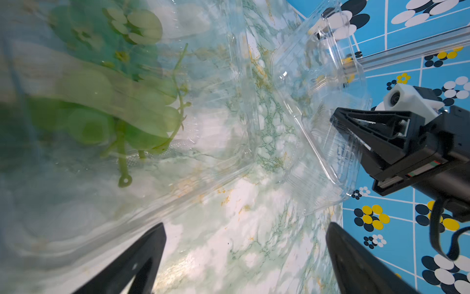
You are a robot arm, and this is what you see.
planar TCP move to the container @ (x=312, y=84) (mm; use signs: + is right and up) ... [169, 16]
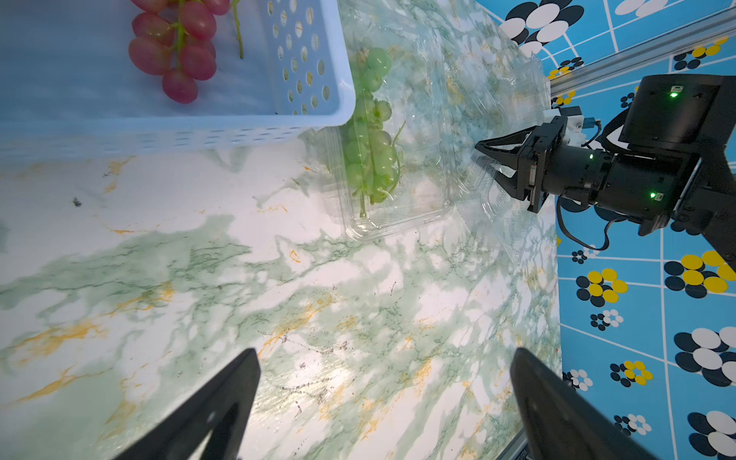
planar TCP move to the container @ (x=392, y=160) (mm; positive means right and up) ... [14, 9]
